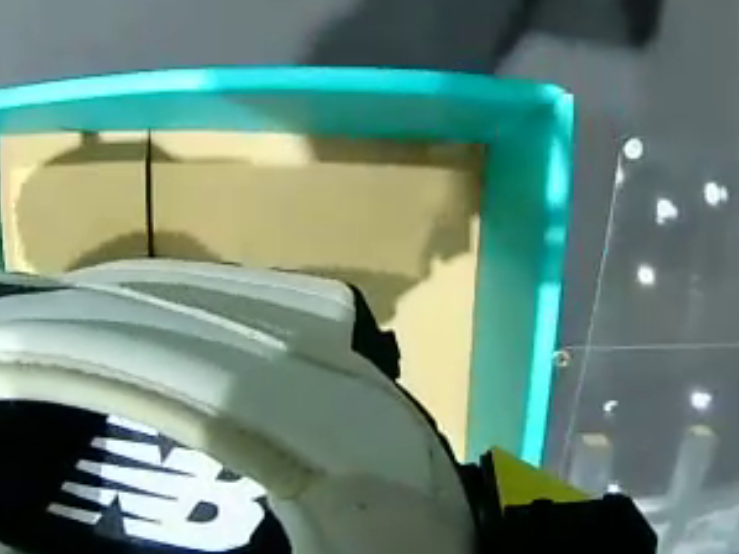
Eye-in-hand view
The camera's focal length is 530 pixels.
The scene depth at the surface at (690,542) is 15 inches.
The surface at (347,231) appears at a camera distance of 12 inches.
Looking through the camera, the surface at (196,159) is about 12 inches away.
Looking at the surface at (512,293) and the surface at (483,414), what sits nearer the lens is the surface at (512,293).
